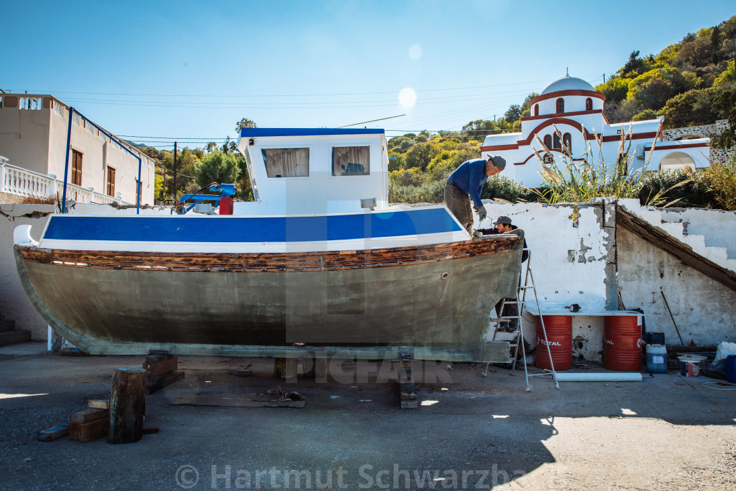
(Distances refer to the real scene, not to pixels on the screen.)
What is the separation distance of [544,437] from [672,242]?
13.2ft

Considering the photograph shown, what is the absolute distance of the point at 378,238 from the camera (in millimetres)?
4457

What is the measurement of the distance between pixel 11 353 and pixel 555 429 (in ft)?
24.2

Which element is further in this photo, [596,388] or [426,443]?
[596,388]

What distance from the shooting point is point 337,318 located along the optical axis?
178 inches

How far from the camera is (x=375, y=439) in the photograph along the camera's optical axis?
3509mm

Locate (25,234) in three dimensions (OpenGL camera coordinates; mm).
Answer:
(-3956, 128, -5128)

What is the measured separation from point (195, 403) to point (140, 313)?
3.79 feet

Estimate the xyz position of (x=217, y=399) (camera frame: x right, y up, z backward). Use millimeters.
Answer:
(-1489, -1525, -4400)

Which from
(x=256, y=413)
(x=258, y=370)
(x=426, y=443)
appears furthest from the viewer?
(x=258, y=370)

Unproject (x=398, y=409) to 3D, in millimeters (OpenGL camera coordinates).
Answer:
(303, -1610, -4354)

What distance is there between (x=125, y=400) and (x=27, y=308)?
19.0 ft

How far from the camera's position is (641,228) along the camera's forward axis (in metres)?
6.27

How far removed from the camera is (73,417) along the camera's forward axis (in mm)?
3302

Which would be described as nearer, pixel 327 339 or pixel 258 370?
pixel 327 339

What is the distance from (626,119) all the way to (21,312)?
50748 mm

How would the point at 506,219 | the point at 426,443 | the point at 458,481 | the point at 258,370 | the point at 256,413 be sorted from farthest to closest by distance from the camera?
the point at 258,370, the point at 506,219, the point at 256,413, the point at 426,443, the point at 458,481

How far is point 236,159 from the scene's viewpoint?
2794 cm

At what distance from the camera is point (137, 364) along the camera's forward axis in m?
6.40

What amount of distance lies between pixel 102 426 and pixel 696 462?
14.3 ft

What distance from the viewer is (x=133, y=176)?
19.4 metres

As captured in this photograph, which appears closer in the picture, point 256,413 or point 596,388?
point 256,413

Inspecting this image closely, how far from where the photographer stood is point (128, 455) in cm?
307
